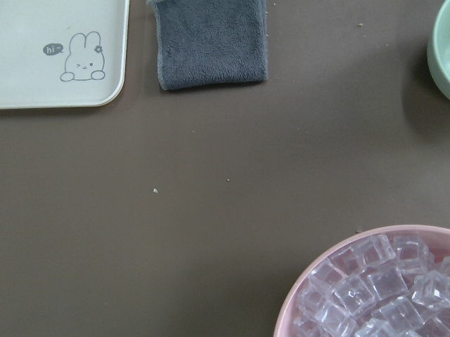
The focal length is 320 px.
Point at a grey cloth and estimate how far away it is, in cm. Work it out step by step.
Position in the image: (211, 40)
Edge pixels: (158, 45), (266, 41)
Apparent span = √((266 − 158)² + (45 − 41)²) = 108 px
True span ≈ 12.4 cm
Depth = focal length × true span / apparent span = 320 × 12.4 / 108 = 36.7 cm
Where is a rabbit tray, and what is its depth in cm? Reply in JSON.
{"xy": [63, 49], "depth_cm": 40.9}
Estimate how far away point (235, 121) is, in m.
0.361
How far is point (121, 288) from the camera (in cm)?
35.9
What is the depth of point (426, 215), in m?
0.317
